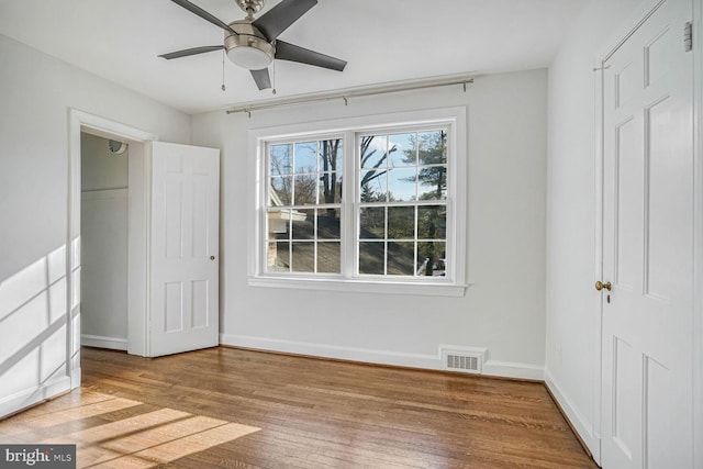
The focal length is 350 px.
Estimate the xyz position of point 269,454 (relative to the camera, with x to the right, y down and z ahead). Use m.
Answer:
(-0.46, 1.22, 1.94)

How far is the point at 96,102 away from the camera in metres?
3.04

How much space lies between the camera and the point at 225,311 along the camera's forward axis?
12.8ft

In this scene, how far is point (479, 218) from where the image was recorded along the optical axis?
3078 mm

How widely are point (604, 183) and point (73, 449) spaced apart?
329 centimetres

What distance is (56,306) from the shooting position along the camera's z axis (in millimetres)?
2717

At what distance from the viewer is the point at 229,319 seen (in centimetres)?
389

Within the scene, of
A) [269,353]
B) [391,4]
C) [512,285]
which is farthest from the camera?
[269,353]

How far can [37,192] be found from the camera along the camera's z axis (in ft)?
8.50

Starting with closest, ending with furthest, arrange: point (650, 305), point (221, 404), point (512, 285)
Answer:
point (650, 305), point (221, 404), point (512, 285)

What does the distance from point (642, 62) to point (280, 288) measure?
10.6ft

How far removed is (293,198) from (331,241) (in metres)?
0.64

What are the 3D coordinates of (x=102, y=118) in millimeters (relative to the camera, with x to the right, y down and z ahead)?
(-2208, -1034, 3088)

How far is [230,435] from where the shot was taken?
83.6 inches

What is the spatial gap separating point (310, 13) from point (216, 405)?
2.75m

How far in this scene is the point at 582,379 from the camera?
2.12m

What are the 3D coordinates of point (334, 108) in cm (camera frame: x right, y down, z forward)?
(-17, -127, 349)

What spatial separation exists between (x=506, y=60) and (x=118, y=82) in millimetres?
3429

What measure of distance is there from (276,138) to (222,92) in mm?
678

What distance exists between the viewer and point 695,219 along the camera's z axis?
118 centimetres

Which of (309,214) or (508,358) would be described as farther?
(309,214)

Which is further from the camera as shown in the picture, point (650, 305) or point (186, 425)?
point (186, 425)
